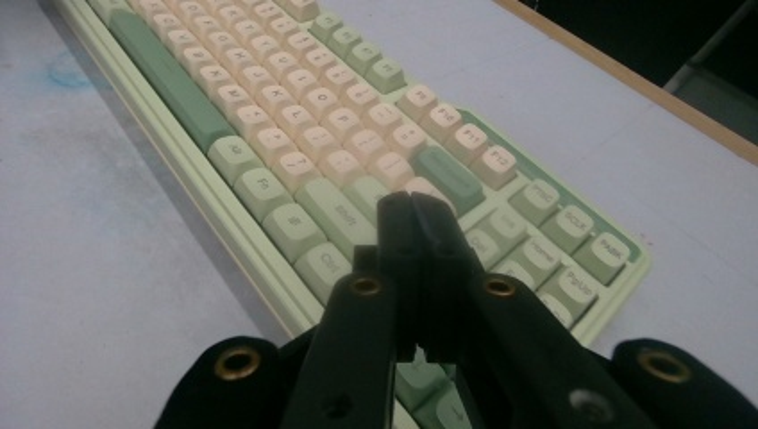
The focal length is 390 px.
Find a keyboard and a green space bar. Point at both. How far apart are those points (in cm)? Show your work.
Keyboard: at (295, 129), depth ~ 18.9 cm
Green space bar: at (204, 122), depth ~ 18.0 cm
Offset across the image ~ 4.1 cm
Depth offset = 18.9 - 18.0 = 0.9 cm
Distance = sqrt(offset across the image**2 + depth offset**2) = sqrt(4.1**2 + 0.9**2) = 4.2 cm
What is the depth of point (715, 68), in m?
1.260
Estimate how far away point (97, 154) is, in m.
0.190
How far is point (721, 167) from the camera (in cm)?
31.3
